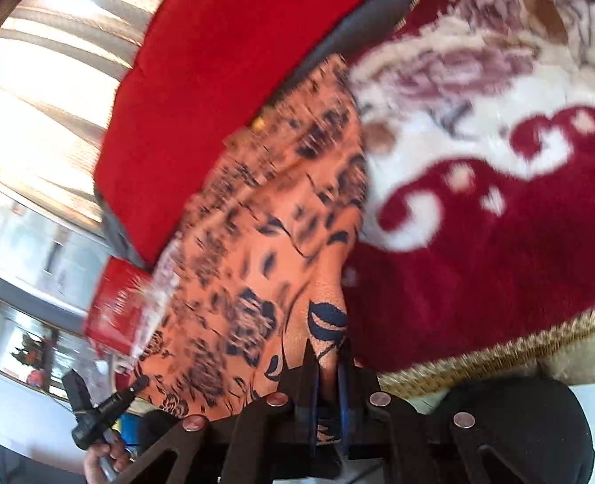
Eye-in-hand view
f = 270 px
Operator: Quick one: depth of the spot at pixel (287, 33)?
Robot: 16.8 in
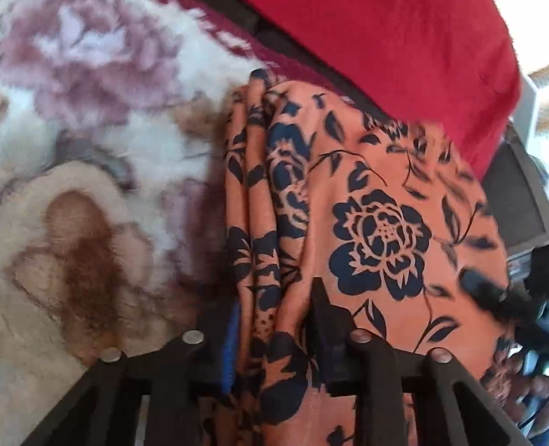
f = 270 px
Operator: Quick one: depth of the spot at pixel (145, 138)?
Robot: 5.9 in
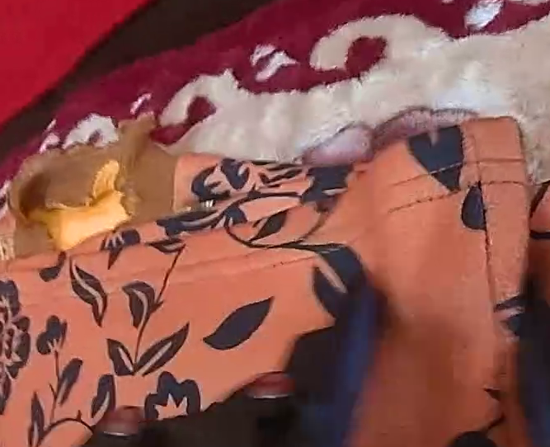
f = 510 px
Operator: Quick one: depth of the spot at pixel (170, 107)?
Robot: 11.8 in
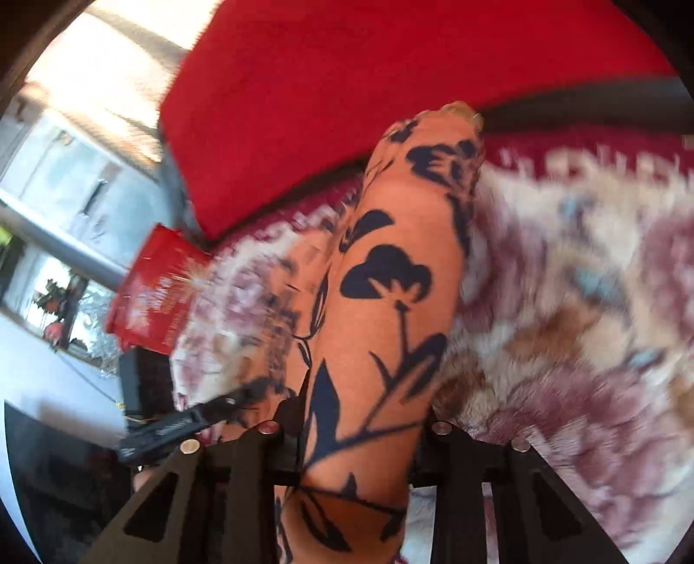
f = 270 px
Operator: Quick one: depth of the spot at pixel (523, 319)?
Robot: 5.9 in
